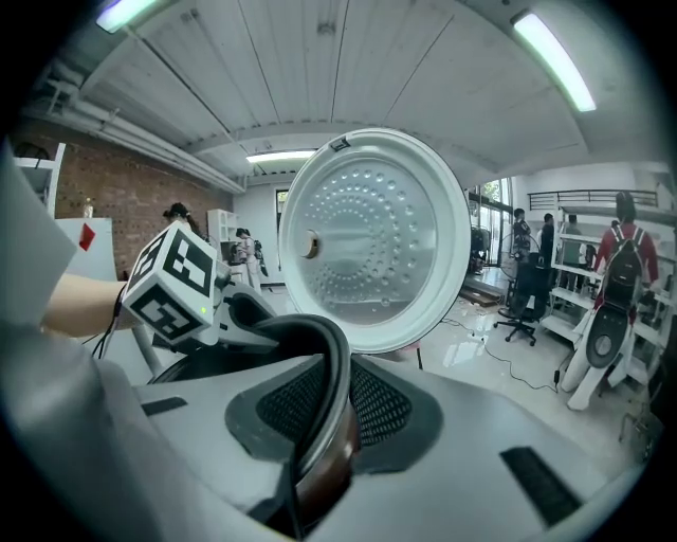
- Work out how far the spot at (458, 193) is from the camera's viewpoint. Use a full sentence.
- The spot at (458, 193) lies at roughly 3.9 in from the camera.
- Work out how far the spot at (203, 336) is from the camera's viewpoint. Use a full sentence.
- The spot at (203, 336) lies at roughly 5.0 in from the camera.
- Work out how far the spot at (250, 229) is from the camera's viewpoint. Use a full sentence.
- The spot at (250, 229) lies at roughly 147.2 in from the camera.
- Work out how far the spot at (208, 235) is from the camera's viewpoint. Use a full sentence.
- The spot at (208, 235) lies at roughly 103.0 in from the camera.
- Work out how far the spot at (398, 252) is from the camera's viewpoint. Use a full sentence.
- The spot at (398, 252) lies at roughly 6.0 in from the camera.
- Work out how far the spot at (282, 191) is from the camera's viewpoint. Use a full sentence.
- The spot at (282, 191) lies at roughly 144.1 in from the camera.
